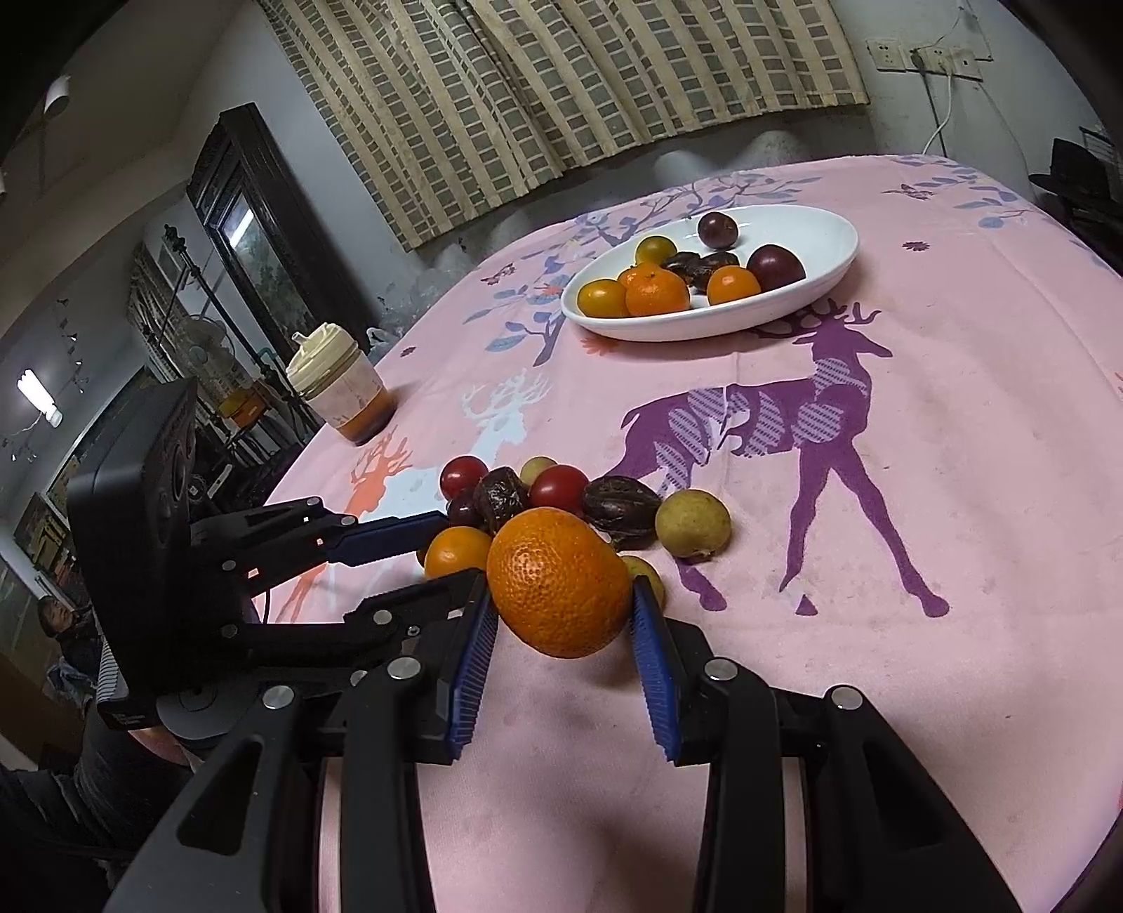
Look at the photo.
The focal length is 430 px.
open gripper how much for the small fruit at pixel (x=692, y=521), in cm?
2.9 centimeters

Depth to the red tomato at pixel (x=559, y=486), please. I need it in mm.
195 millimeters

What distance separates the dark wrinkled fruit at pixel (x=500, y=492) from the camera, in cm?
19.5 centimeters

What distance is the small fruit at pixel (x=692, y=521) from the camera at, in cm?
15.5 centimeters

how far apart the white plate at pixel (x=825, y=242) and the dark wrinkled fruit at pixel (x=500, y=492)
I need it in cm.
31.9 centimeters

